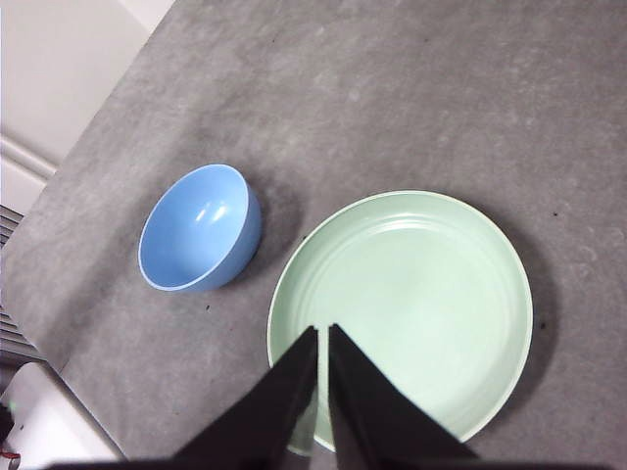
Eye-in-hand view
### Along the gripper's pointing direction, would the green plate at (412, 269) lie beyond a 30 cm advance? Write 1 for yes and 0 for no.
0

### Is the green plate on the gripper's right or left side?
right

### You're trying to reach the blue bowl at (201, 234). Move left or right?
left

